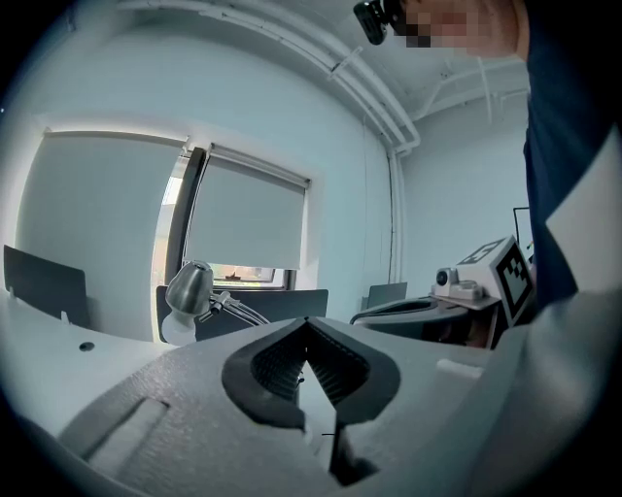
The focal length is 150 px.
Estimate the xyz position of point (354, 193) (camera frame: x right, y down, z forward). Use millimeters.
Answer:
(370, -450, 1172)

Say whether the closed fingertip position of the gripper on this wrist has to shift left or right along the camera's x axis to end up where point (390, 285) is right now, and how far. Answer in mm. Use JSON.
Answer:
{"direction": "right", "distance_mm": 727}

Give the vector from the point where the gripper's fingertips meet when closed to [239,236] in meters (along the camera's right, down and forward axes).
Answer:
(-0.419, -0.114, 0.694)

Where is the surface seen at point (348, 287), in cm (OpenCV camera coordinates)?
(29.1, 31.5, 108.1)

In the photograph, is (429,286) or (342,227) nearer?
(342,227)

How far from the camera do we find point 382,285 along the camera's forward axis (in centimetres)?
114.5

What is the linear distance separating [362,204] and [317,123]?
77.3cm

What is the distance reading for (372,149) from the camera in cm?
144.0

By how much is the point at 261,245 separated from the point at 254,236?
0.072 m

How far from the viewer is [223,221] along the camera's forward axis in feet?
2.461

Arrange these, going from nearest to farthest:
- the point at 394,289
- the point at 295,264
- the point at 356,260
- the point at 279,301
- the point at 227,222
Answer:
the point at 279,301 → the point at 227,222 → the point at 295,264 → the point at 356,260 → the point at 394,289

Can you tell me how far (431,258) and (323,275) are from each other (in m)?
1.363

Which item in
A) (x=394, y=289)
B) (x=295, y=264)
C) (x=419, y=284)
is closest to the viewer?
(x=295, y=264)

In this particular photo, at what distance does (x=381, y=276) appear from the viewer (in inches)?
55.31

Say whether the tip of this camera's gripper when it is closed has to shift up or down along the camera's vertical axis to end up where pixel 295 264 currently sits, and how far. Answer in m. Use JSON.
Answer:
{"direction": "down", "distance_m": 0.072}

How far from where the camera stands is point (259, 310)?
60.2 centimetres

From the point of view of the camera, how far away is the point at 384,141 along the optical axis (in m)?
1.618

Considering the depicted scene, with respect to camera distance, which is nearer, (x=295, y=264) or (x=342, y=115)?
(x=295, y=264)

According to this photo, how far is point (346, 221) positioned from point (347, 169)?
46.8 cm

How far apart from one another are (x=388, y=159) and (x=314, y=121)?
1.270 m

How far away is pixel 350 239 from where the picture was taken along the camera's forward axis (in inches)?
43.72

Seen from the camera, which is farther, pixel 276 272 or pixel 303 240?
pixel 276 272

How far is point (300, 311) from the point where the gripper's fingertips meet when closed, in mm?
675

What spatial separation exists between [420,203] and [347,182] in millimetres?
1134

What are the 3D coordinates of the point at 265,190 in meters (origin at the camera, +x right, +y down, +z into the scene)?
(-0.290, -0.367, 0.903)

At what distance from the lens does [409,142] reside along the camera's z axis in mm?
1454

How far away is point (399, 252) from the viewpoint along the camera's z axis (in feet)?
4.920
